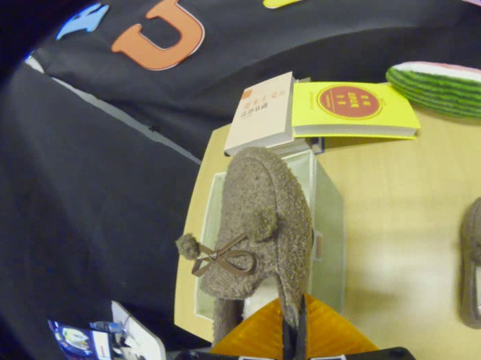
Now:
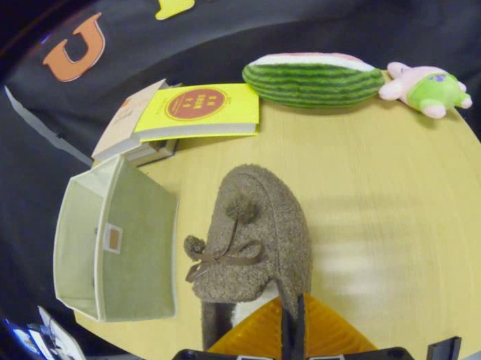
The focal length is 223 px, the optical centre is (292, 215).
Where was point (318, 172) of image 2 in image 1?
[480, 182]
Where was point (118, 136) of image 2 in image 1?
[264, 129]
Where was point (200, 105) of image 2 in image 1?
[356, 104]
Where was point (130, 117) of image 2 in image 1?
[270, 110]
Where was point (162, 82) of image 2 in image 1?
[289, 75]
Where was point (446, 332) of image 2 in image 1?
out of view
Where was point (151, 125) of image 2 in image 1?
[309, 120]
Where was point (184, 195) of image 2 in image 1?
[348, 195]
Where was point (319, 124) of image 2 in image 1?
[468, 134]
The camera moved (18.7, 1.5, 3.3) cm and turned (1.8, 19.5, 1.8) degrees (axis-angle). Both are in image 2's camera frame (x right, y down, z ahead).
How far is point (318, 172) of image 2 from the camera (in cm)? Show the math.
Same point in image 1: (480, 182)
Lens distortion: too large to triangulate
Depth by eye: about 38.5 cm
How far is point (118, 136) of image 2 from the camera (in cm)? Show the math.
Same point in image 1: (264, 129)
Lens distortion: too large to triangulate
Depth by eye: about 37.0 cm
